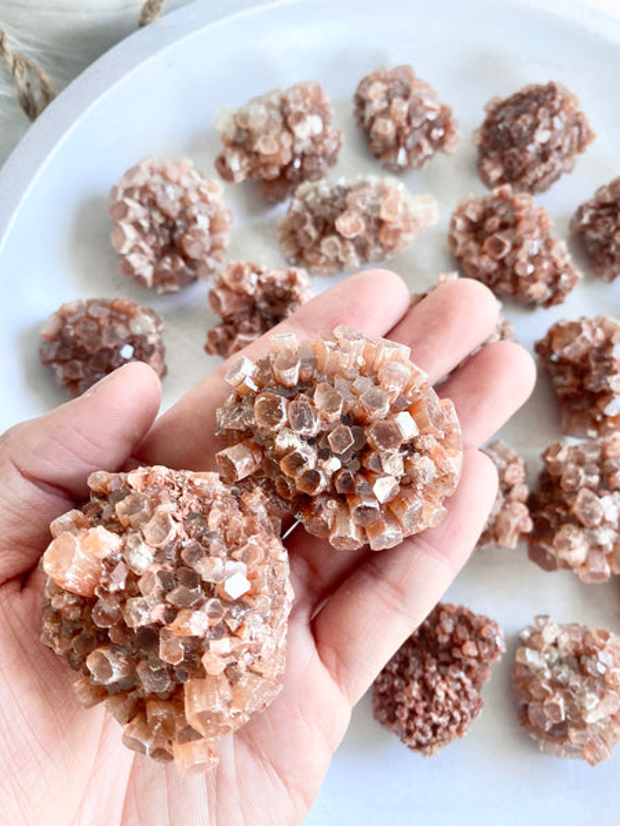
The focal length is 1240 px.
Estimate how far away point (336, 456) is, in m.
0.247
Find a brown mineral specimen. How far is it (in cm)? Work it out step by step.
Position in the image: (168, 607)
Edges: (141, 470), (201, 770)
Span in pixels = √((201 - 141)² + (770 - 470)²) = 306 px
True span ≈ 5.7 cm
Depth = focal length × true span / span in pixels = 1240 × 5.7 / 306 = 23.1 cm
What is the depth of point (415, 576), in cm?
27.2
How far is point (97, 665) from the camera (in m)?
0.228
